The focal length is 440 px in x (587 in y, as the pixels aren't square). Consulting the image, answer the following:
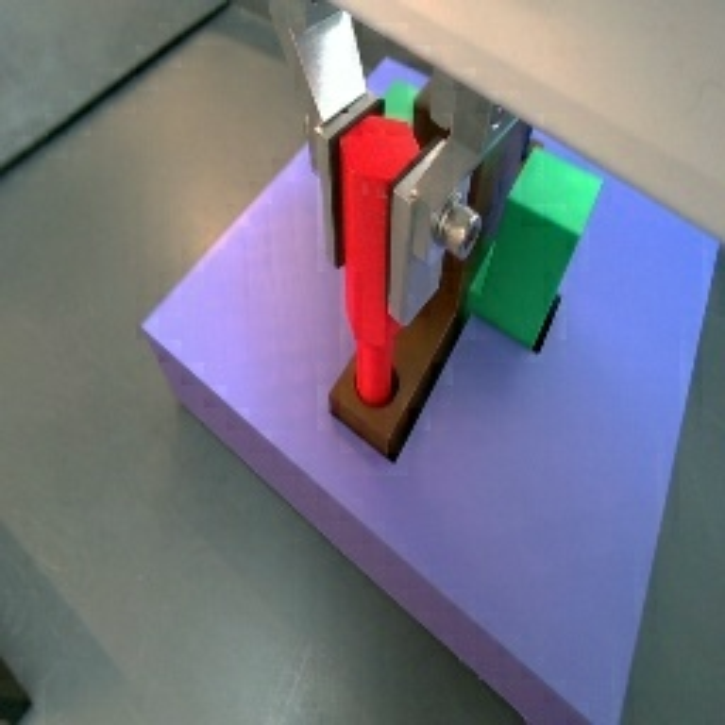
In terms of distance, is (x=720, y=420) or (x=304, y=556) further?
(x=720, y=420)

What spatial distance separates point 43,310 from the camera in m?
0.287

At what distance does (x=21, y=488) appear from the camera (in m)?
0.235

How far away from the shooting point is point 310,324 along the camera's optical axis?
0.216 meters

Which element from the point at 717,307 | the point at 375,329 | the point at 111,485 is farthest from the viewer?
the point at 717,307

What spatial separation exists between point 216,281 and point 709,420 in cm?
28.4

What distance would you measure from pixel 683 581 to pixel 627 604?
0.279ft

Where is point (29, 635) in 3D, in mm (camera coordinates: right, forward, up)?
(-151, 204, -96)

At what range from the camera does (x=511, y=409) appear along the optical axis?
0.195 m

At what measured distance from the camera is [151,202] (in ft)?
1.087

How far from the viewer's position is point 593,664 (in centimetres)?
15.1

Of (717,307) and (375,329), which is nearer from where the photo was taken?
(375,329)

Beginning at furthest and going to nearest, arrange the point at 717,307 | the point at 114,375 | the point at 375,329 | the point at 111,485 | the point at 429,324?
the point at 717,307 > the point at 114,375 > the point at 111,485 > the point at 429,324 > the point at 375,329

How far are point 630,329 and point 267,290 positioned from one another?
0.180 m

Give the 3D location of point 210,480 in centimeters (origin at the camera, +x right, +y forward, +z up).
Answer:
(-7.7, 23.8, -4.8)

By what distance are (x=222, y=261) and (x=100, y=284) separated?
4.73 inches

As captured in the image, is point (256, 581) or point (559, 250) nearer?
point (559, 250)

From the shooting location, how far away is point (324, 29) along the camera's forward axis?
0.393 ft

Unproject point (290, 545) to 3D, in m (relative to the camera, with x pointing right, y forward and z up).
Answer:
(-0.032, 0.223, -0.069)

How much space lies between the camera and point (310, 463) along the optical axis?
7.26 inches

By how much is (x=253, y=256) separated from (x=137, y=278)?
0.114 meters

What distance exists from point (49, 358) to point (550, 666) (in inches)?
11.60

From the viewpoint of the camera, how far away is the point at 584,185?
0.177 m
